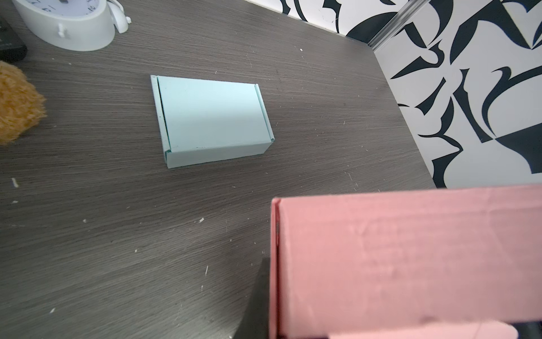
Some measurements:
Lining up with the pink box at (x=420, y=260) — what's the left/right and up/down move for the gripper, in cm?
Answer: right: 4.6 cm, up: 3.4 cm
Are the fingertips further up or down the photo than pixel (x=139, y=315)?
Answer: up
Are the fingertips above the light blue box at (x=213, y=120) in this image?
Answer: no
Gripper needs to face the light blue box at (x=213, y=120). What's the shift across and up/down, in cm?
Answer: left: 8.6 cm, up: 1.8 cm
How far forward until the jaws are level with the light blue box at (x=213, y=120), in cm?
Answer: approx. 19.8 cm
